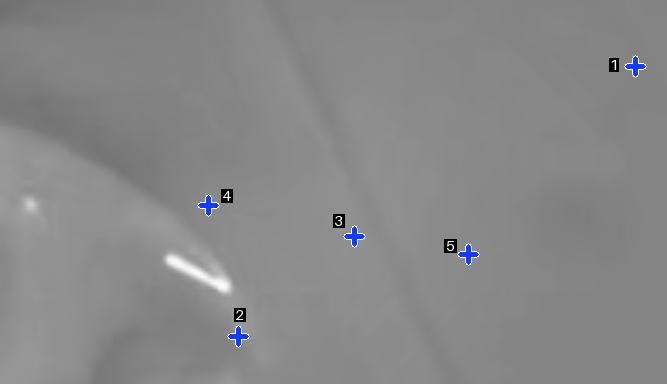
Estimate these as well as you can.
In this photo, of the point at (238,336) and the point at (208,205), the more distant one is the point at (208,205).
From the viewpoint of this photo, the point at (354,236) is fifty-six centimetres away.
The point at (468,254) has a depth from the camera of fifty-four centimetres.
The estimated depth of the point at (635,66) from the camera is forty-seven centimetres.
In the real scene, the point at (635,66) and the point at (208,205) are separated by twenty-seven centimetres, point to point.
